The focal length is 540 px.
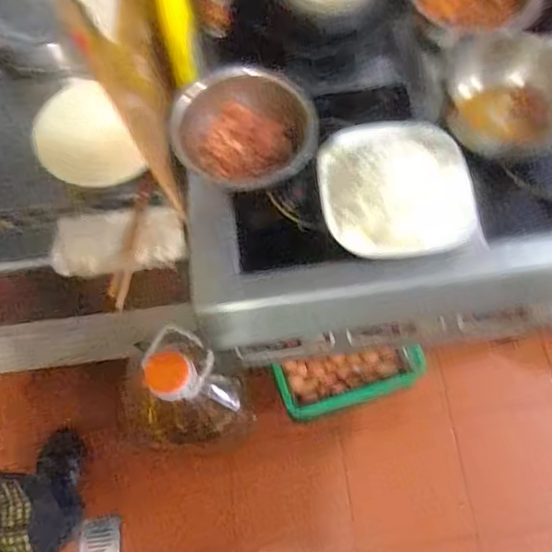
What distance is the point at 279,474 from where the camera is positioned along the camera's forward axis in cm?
154.2

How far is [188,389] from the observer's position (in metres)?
1.122

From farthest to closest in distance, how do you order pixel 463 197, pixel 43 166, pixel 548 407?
pixel 548 407
pixel 43 166
pixel 463 197

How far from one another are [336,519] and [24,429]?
89.4cm

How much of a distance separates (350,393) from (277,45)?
79.3 centimetres

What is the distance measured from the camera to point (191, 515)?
1551mm

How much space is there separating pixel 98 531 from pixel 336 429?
28.49 inches

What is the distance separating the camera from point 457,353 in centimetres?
157.0

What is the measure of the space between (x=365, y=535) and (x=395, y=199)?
1.036m

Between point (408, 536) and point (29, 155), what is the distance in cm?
126.9

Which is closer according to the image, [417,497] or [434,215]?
[434,215]

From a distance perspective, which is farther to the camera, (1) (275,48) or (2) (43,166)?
(2) (43,166)

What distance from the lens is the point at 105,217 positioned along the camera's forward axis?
0.857 meters

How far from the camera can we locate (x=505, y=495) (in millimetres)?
1494

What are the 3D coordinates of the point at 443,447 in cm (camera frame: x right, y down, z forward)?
(47.8, 49.0, 153.7)

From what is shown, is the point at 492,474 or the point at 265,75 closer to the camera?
the point at 265,75

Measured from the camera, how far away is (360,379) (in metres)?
1.375

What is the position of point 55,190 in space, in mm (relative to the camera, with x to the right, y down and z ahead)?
(-380, -148, 958)

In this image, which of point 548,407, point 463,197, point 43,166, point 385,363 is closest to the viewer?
point 463,197

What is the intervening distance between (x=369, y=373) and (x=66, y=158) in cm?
85.4

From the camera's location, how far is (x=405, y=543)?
4.628 feet

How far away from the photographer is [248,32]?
0.837 m

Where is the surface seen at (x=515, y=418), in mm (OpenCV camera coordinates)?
(683, 406, 1521)
